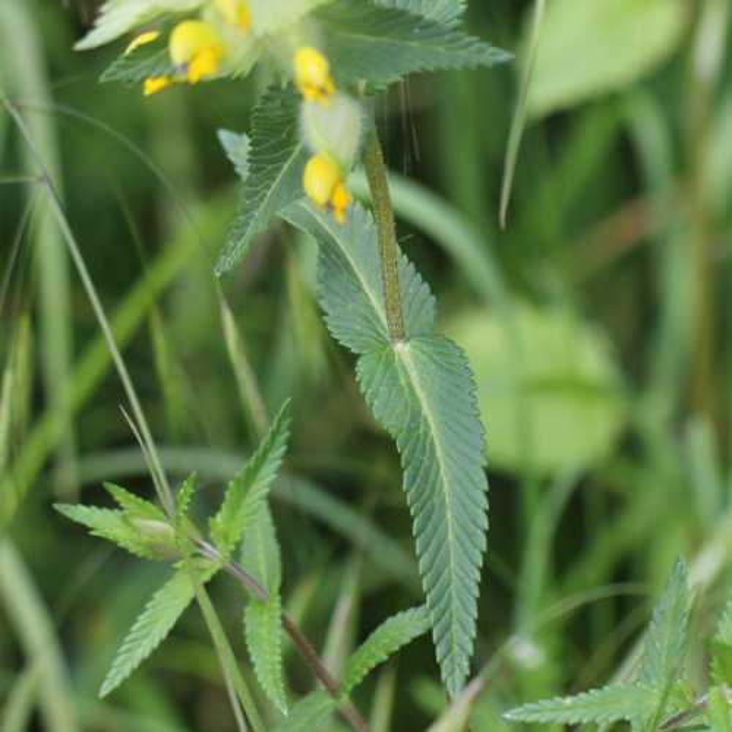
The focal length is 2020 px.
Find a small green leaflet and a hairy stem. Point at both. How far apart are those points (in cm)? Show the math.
Small green leaflet: at (438, 479), depth ≈ 29.7 cm
Hairy stem: at (385, 236), depth ≈ 29.5 cm
Difference across the image ≈ 3.7 cm
Depth difference = 29.7 − 29.5 = 0.2 cm
Distance = √(difference across the image² + depth difference²) = √(3.7² + 0.2²) = 3.7 cm
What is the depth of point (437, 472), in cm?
29.7
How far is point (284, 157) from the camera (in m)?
0.296
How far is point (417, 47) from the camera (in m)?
0.282
